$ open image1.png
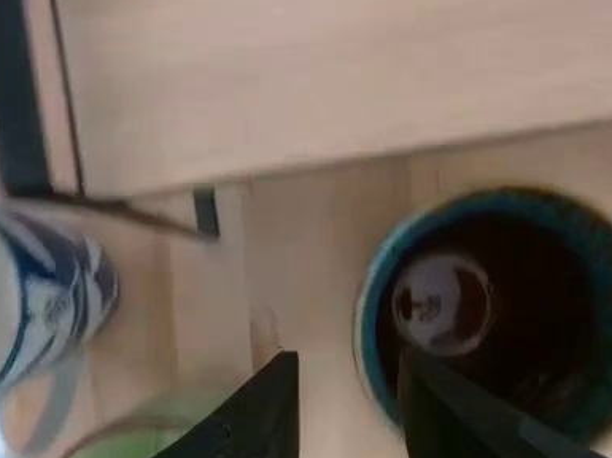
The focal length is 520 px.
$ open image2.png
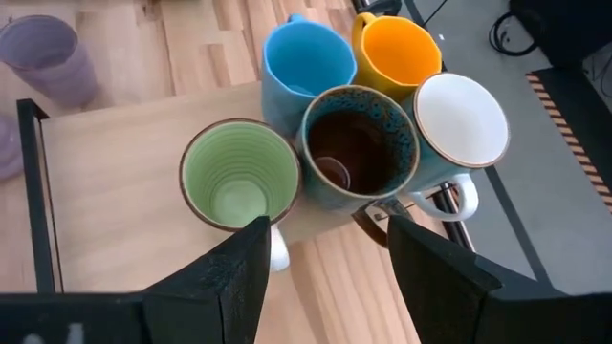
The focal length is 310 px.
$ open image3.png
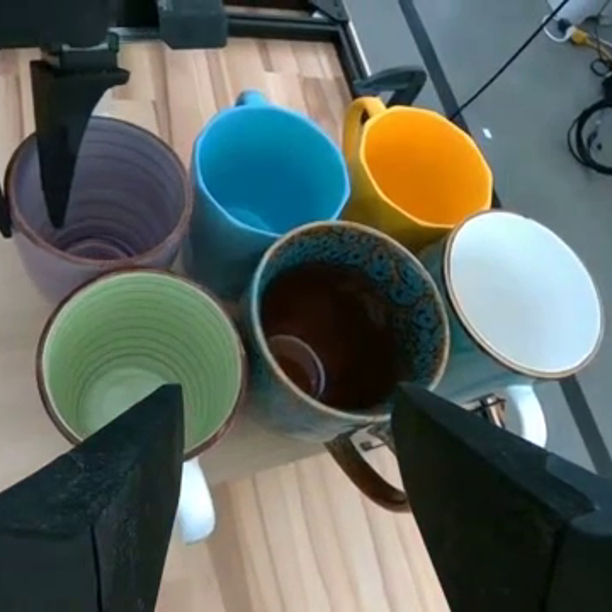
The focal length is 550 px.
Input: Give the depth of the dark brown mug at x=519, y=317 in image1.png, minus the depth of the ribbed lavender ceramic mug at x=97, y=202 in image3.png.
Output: -6.6 cm
